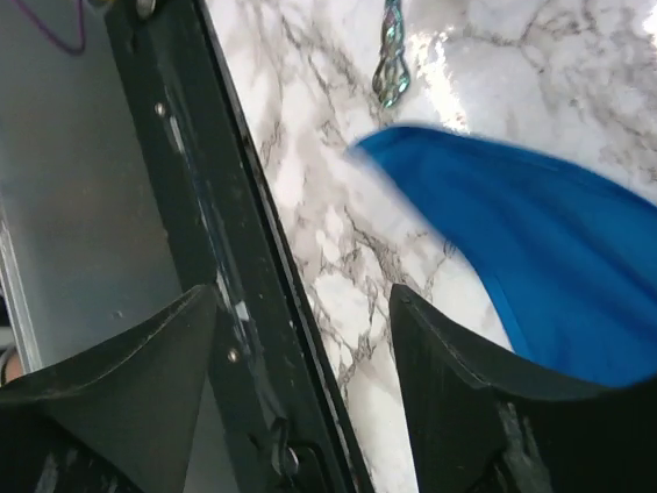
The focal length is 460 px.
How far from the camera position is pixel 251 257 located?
0.39 metres

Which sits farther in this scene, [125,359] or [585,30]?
[585,30]

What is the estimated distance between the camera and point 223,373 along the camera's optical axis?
420 mm

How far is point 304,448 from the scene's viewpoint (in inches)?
14.52

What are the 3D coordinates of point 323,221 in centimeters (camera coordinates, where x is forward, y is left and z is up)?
(33.6, 0.4, 1.8)

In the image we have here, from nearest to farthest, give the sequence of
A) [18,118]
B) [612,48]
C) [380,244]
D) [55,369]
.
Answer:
[55,369] < [612,48] < [380,244] < [18,118]

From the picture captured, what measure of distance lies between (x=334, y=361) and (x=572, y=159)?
211 millimetres

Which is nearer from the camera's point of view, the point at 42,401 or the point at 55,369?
the point at 42,401

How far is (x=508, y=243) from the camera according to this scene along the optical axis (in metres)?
0.26

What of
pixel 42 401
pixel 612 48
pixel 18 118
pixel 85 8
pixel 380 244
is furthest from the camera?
pixel 18 118

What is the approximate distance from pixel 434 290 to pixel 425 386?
19.5cm

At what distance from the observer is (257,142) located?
365mm

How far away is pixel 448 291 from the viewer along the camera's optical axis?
287mm

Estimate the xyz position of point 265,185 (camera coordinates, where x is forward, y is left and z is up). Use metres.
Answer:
(0.377, 0.052, 0.051)

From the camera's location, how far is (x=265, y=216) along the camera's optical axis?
380 mm

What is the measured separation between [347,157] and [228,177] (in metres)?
0.12

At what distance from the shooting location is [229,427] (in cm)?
42.6

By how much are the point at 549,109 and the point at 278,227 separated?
21.0 cm

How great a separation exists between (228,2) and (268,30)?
0.172 ft

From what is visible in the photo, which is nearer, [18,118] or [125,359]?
[125,359]

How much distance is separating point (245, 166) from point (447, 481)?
1.079 feet

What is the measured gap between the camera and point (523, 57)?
0.24m

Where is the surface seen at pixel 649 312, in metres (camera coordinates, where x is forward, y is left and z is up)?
(0.225, -0.157, -0.032)
